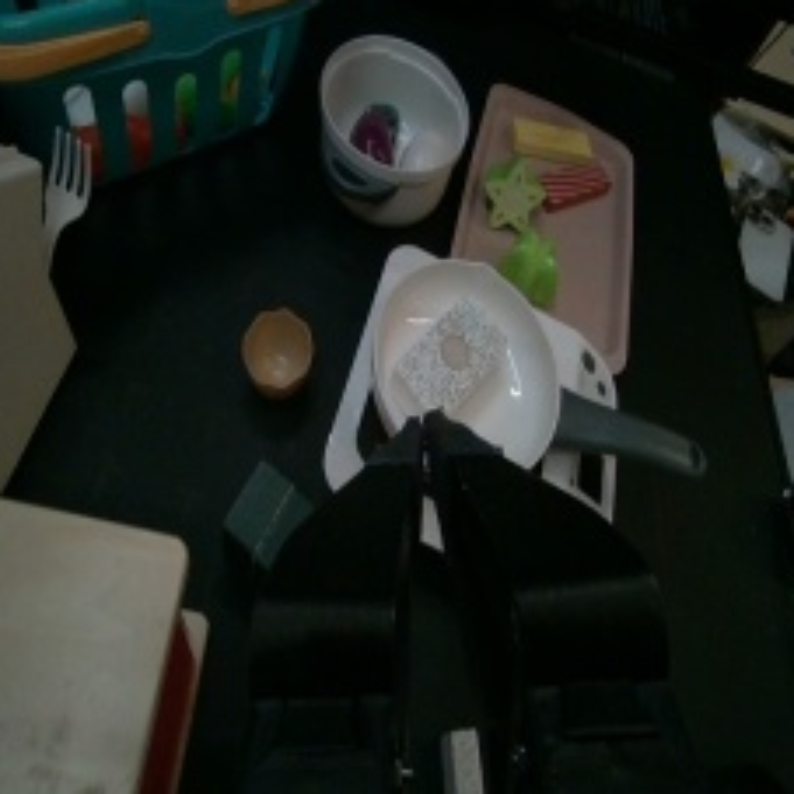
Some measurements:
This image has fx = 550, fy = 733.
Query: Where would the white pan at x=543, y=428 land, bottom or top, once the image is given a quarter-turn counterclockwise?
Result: top
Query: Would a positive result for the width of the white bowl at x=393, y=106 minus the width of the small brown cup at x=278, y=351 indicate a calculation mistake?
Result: no
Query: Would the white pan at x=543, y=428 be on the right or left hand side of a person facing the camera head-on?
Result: left
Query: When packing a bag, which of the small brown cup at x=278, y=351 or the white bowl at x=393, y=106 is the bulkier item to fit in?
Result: the white bowl
